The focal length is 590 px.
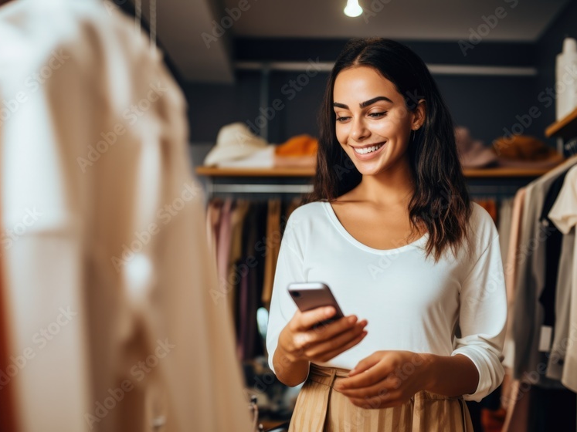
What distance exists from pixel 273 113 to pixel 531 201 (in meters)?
2.12

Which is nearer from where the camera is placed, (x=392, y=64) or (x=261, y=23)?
(x=392, y=64)

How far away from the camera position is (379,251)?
1.13 m

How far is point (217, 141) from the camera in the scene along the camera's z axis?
160 inches

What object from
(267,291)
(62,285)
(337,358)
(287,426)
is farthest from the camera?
(267,291)

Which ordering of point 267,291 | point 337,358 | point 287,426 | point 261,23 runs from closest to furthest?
point 337,358 → point 287,426 → point 267,291 → point 261,23

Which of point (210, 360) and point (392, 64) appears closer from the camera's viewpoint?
point (210, 360)

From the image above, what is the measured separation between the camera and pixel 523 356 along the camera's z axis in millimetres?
2199

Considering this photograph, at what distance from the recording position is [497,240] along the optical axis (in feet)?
3.84

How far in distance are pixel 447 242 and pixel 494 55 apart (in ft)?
10.7

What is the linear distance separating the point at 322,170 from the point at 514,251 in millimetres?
1398

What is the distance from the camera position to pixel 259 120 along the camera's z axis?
409cm

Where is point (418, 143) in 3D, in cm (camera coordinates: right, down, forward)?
(29, -16, 129)

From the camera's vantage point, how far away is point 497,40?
156 inches

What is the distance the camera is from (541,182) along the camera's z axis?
2333 mm

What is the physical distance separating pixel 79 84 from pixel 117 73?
3 cm

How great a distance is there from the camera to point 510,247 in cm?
248

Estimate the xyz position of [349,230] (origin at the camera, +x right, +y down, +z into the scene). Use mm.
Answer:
(125, 29, 1208)

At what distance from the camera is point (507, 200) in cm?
314

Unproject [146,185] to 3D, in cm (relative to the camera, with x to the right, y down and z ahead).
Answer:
(-12, -3, 51)

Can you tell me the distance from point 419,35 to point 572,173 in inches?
87.5

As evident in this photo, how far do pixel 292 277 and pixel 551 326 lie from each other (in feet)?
4.44
